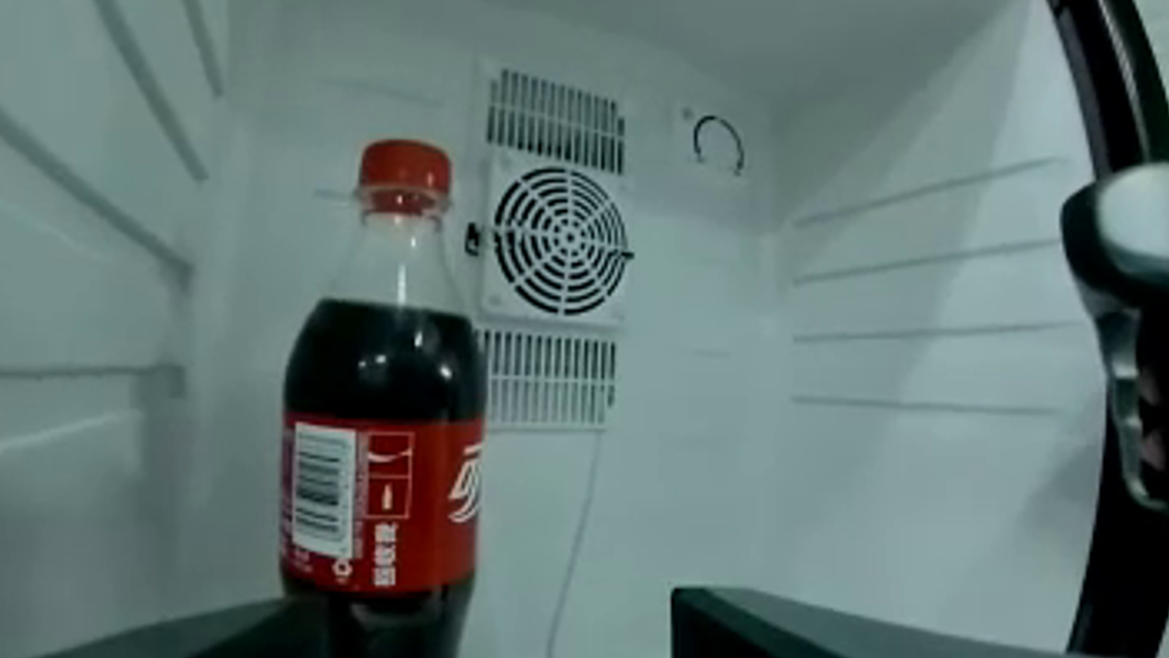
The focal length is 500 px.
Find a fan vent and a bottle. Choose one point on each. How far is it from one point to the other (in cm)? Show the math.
Fan vent: pixel (562, 244), depth ≈ 27.4 cm
Bottle: pixel (383, 380), depth ≈ 12.9 cm
Offset across the image ≈ 9.0 cm
Depth offset = 27.4 - 12.9 = 14.5 cm
Straight-line distance = sqrt(offset across the image^2 + depth offset^2) = sqrt(9.0^2 + 14.5^2) = 17.1 cm
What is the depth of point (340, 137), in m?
0.234
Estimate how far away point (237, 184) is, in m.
0.214
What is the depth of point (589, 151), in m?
0.290
